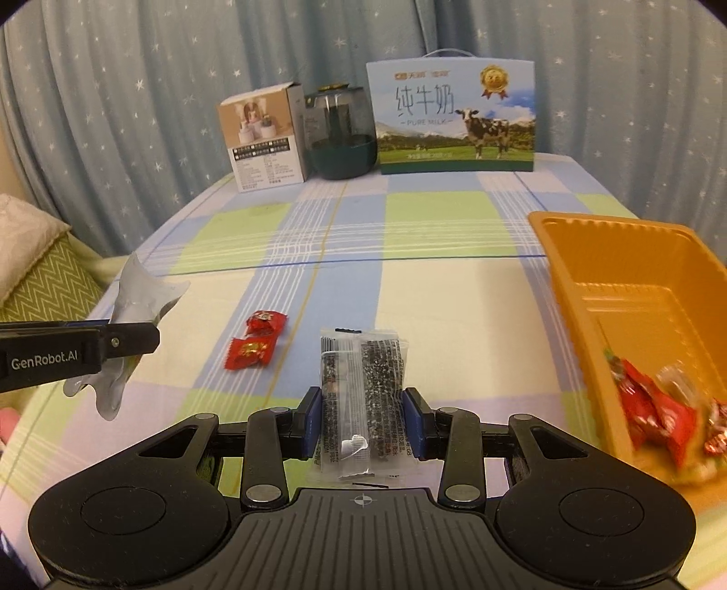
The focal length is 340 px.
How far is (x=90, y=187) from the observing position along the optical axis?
0.875 meters

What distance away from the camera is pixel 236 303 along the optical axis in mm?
346

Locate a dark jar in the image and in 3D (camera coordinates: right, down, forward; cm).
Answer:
[343,132], at (-3.2, -30.9, 52.0)

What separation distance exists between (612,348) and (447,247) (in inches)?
8.14

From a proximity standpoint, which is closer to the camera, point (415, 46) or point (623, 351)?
point (623, 351)

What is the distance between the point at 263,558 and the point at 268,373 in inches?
9.37

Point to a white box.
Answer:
(264, 141)

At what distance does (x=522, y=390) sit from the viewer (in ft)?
0.733

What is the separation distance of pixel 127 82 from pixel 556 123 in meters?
1.105

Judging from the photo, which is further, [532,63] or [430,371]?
[532,63]

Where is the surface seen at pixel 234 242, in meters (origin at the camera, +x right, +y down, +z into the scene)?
(-0.181, -0.102, 0.452)

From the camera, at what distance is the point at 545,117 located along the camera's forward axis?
59.2cm

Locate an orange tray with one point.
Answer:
(573, 254)

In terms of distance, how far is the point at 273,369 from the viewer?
0.893ft

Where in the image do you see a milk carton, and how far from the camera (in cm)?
[455,118], 47.8 cm

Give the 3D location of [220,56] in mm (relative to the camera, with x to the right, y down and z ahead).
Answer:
(-343, -619, 591)

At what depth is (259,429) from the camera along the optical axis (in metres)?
0.084

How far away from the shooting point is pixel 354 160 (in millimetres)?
543

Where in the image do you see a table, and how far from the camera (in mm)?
(455,291), 312 mm

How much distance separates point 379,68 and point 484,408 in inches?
20.02

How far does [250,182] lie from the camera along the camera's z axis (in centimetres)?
59.1

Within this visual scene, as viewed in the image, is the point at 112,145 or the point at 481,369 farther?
the point at 112,145
